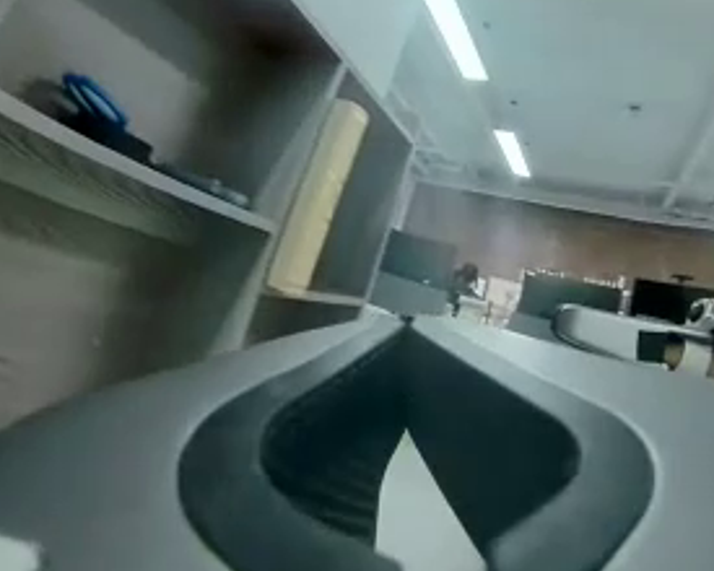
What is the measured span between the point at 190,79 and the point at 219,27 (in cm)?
7.3

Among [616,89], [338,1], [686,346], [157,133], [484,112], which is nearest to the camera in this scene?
[686,346]

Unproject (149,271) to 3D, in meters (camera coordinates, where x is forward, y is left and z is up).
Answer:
(0.454, 0.243, 0.005)

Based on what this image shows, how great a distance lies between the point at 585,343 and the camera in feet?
0.819

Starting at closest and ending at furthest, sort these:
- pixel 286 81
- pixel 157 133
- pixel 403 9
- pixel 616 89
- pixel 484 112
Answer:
pixel 157 133
pixel 286 81
pixel 403 9
pixel 616 89
pixel 484 112

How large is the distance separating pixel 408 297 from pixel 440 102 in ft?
6.999

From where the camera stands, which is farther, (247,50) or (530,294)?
(530,294)

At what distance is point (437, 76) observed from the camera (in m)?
3.098

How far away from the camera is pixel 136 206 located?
391mm

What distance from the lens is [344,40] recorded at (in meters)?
0.573

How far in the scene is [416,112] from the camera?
398.3cm

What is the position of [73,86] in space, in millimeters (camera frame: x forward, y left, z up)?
(270, 249, 145)

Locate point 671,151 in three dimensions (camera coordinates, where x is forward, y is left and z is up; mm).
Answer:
(2949, -3034, 1046)

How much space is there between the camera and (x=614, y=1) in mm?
1549

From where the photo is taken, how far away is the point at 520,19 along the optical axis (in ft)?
6.589

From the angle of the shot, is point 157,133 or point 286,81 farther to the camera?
point 286,81

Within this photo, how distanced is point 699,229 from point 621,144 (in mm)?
1925

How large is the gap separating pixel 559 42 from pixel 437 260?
1.788 m

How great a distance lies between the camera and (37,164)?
29.3 cm

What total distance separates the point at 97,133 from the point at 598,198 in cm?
530.1

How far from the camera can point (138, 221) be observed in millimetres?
404

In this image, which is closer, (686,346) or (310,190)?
(686,346)

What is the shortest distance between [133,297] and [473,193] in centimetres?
531.6
